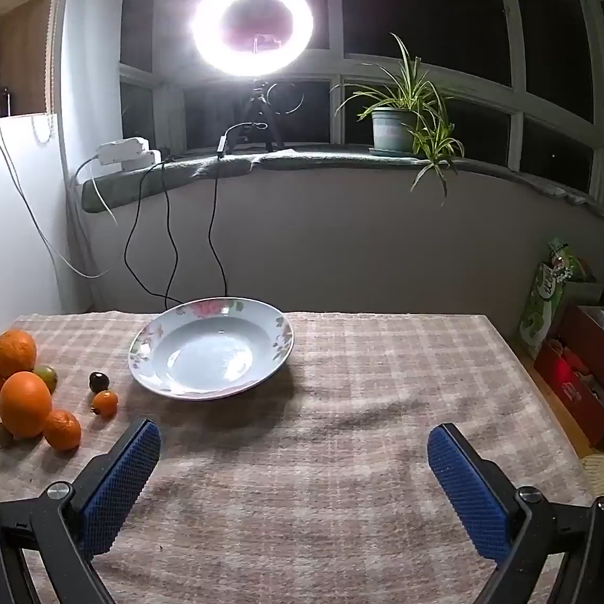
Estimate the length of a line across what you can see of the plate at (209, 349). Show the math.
Real size ≈ 17.6 cm
Edges: (128, 363), (293, 334)
Apparent size = sqrt((293 - 128)^2 + (363 - 334)^2) = 168 px
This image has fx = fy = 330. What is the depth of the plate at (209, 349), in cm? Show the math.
Distance = focal length * real size / apparent size = 330 * 17.6 / 168 = 34.6 cm
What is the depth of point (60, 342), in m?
0.389
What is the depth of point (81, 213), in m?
0.623
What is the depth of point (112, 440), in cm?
25.8
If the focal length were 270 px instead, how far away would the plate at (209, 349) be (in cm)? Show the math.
Distance = focal length * real size / apparent size = 270 * 17.6 / 168 = 28.3 cm
